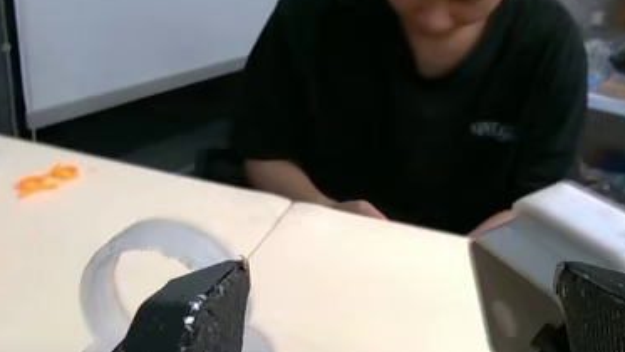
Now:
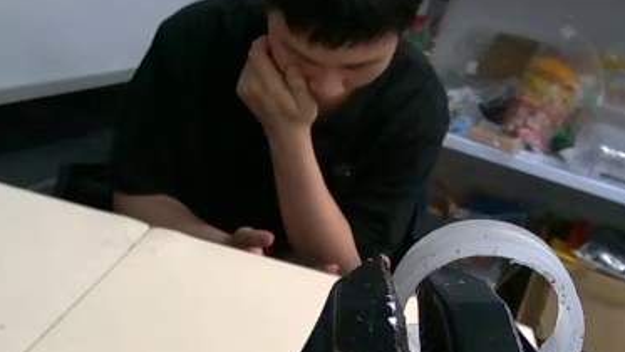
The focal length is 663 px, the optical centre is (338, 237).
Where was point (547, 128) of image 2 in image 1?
out of view
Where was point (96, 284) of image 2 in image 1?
[248, 258]
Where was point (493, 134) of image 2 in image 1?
out of view
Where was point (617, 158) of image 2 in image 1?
out of view
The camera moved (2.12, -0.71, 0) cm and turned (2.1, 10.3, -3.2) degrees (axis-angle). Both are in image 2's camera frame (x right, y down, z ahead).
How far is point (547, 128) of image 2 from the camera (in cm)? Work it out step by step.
In image 1: out of view, so can't triangulate
Depth by eye ≈ 162.1 cm
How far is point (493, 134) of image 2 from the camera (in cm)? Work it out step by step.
In image 1: out of view, so can't triangulate
Depth by eye ≈ 161.4 cm
